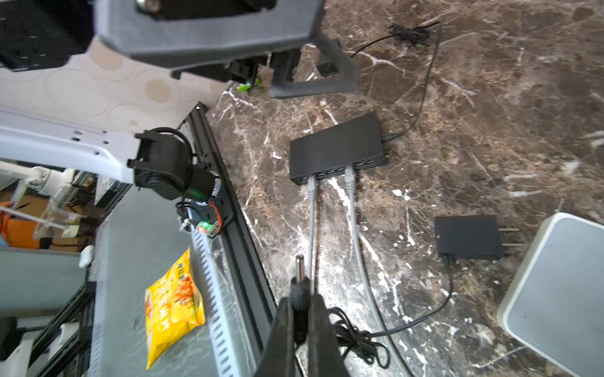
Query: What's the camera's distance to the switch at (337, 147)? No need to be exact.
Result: 0.30m
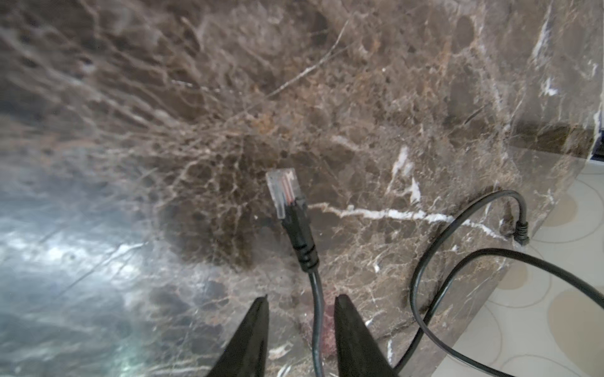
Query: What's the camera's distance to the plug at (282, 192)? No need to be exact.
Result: 0.08m
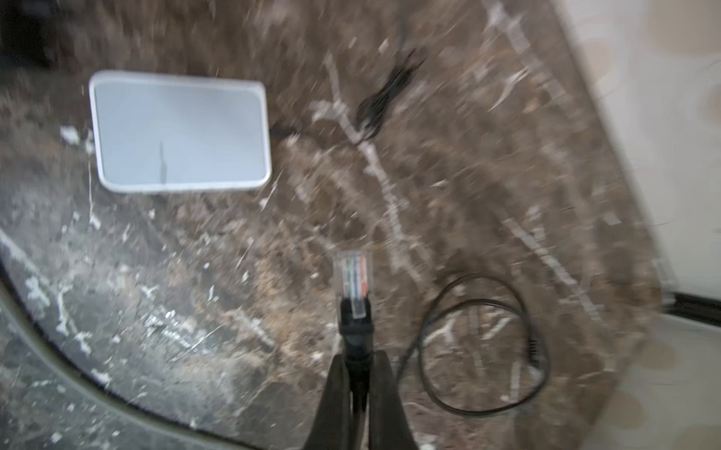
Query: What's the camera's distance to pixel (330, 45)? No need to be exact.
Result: 0.23m
